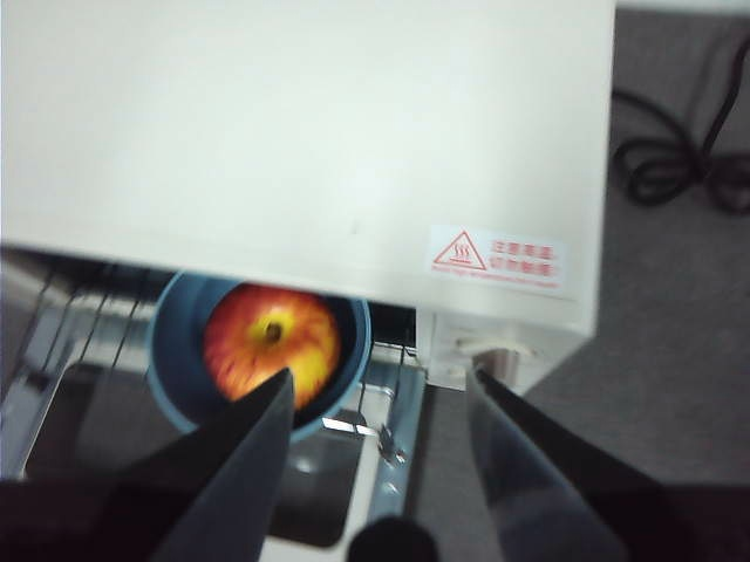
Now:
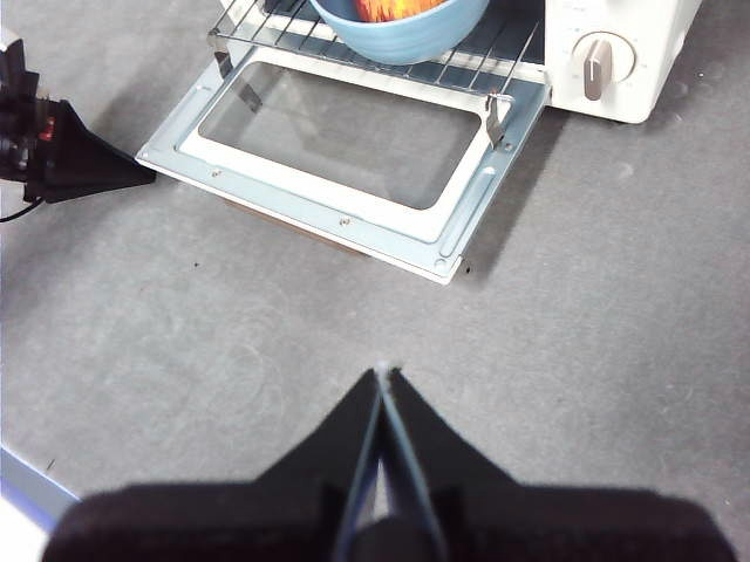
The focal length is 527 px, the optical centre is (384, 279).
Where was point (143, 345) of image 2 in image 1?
out of view
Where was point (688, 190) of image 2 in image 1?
hidden
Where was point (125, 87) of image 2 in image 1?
out of view
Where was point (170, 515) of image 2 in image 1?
on the gripper
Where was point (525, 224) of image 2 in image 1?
[429, 503]
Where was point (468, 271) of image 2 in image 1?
out of view
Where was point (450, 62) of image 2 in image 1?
hidden
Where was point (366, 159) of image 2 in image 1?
hidden
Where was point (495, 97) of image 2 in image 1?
[383, 423]
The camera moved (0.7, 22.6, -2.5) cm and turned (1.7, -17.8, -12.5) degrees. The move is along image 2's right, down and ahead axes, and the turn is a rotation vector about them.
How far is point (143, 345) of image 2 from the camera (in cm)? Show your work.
Same point in image 1: out of view, so can't triangulate
Depth by eye ≈ 40.9 cm
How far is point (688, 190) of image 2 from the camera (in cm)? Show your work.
Same point in image 1: hidden, so can't triangulate
Depth by eye ≈ 35.5 cm
